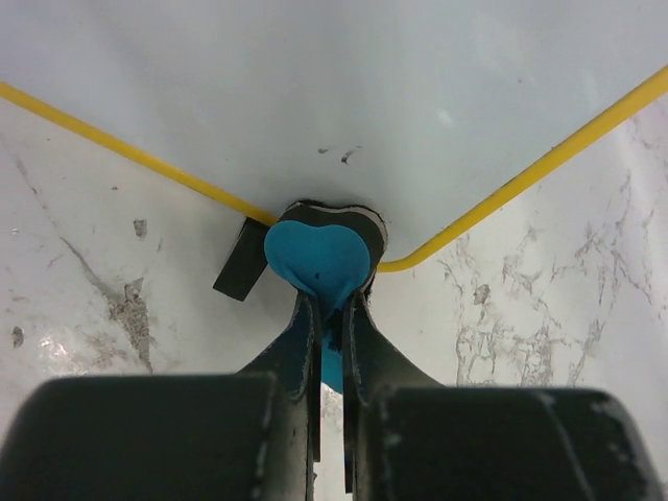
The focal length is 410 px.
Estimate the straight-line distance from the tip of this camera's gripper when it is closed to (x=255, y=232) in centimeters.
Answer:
4.4

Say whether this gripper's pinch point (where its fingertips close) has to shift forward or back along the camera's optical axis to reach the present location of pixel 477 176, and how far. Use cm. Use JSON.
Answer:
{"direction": "back", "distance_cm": 2.6}

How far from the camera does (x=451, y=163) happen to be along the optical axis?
12.2cm

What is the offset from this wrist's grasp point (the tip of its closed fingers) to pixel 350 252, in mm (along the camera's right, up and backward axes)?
(5, 19, 24)

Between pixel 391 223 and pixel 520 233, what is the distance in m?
0.122

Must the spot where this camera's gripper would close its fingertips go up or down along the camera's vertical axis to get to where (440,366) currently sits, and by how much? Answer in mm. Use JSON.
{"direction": "down", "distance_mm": 42}

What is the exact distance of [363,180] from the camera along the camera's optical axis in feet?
0.447

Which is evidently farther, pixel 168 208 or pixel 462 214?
pixel 168 208

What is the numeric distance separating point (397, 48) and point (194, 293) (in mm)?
120

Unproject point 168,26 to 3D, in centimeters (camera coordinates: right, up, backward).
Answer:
(-5.0, 6.5, -11.7)

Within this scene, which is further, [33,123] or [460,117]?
[33,123]

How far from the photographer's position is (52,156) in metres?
0.148

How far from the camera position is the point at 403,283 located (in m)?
0.205

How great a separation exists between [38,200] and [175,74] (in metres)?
0.071

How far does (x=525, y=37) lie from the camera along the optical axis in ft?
0.311

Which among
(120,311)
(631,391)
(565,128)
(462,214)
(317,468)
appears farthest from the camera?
(631,391)

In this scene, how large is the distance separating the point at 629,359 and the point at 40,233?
0.342m

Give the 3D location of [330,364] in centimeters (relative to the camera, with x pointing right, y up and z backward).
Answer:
(-0.3, -3.7, -13.4)

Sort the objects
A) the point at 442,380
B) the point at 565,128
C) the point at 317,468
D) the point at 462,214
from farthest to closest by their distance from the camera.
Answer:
1. the point at 442,380
2. the point at 317,468
3. the point at 462,214
4. the point at 565,128

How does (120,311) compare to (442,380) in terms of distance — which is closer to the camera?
(120,311)

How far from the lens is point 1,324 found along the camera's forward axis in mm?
143

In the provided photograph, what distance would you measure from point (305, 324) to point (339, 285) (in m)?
0.020

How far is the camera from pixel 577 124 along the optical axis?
0.350ft

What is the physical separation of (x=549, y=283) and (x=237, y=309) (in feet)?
0.603

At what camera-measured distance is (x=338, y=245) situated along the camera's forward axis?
0.413ft

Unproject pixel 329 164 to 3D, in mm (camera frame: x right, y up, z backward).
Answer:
(-4, 29, -136)

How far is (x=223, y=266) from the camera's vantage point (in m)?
0.171
